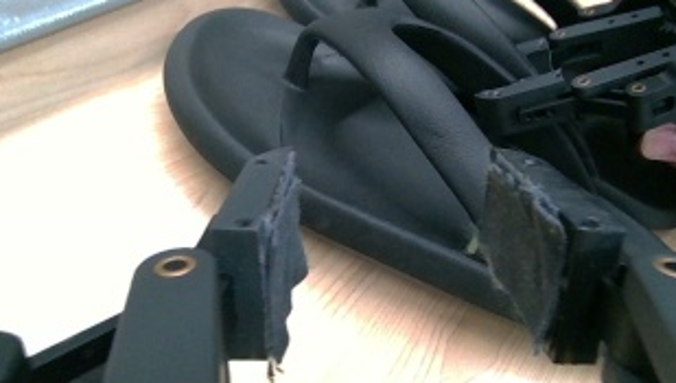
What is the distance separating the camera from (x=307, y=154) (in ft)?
0.721

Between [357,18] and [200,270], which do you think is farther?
[357,18]

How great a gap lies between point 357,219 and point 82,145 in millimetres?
119

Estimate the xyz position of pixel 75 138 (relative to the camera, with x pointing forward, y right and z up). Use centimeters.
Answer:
(19.9, -11.0, 2.2)

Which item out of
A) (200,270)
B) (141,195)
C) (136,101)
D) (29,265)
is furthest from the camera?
(136,101)

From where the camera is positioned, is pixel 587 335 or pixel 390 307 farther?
pixel 390 307

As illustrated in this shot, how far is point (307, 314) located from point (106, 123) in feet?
0.393

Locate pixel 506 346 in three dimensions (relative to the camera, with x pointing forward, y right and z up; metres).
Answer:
(0.216, 0.077, -0.071)

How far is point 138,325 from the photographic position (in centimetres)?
6.2

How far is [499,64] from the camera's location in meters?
0.228

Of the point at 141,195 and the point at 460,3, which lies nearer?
the point at 141,195

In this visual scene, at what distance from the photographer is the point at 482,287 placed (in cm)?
19.8

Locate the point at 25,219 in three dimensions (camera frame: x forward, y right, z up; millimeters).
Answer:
(178, -116, -11)

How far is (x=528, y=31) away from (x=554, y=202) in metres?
0.233

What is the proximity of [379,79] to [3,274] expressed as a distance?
5.98 inches

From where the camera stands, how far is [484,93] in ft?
0.738

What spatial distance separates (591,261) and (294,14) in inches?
9.18

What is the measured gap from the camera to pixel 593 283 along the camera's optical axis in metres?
0.076

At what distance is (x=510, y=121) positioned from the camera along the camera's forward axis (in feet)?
0.728

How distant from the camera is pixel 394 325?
0.204 metres

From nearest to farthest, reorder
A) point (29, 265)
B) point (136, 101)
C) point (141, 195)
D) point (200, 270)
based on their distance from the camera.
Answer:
point (200, 270), point (29, 265), point (141, 195), point (136, 101)

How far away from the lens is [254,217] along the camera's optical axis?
0.078 m

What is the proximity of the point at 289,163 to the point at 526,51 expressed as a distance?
0.185 m
